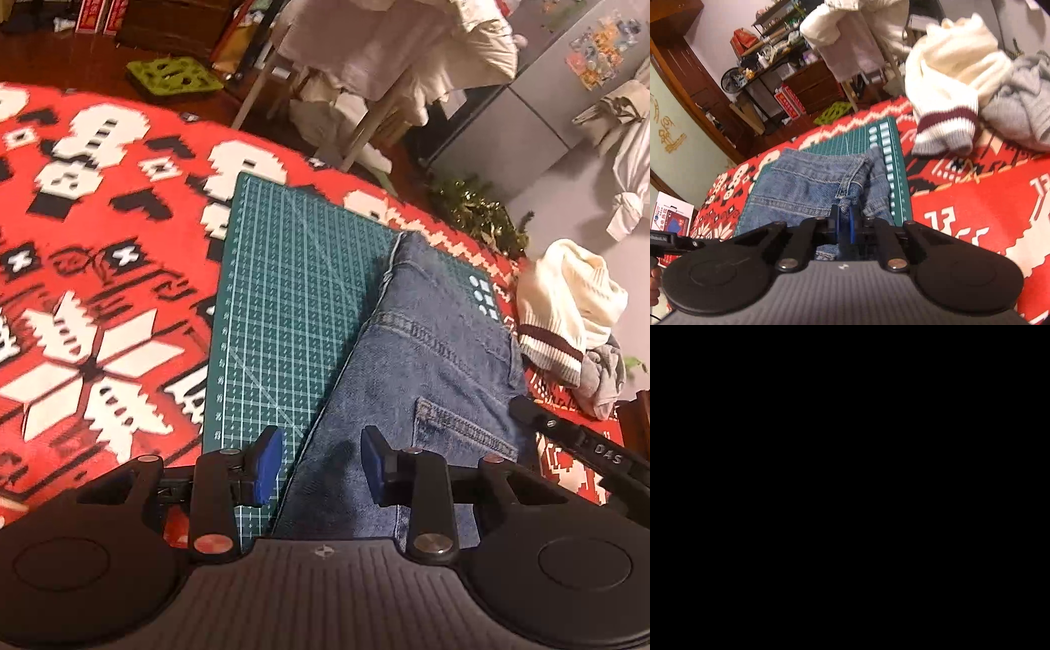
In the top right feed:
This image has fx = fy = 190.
How far is the cream sweater at (x=947, y=82) from me, looking through this camera in centimeters? No need to be exact.
16 cm
How far from the spot at (x=808, y=16) is the cream sweater at (x=947, y=82) in centimeters? No need to be exact.
80 cm
Any idea how far the spot at (x=828, y=115) is from the spot at (x=958, y=69) in centimeters? No need to be exact.
142 cm
Is the spot at (x=881, y=119) nearer than 57 cm to the camera or not? Return a boolean.
true
From this vantage point, how far off is the spot at (x=958, y=69) in centimeters? No need to be exact.
16 cm
Does the spot at (x=828, y=115) lie farther from the camera than the spot at (x=808, y=16)? Return a boolean.
true
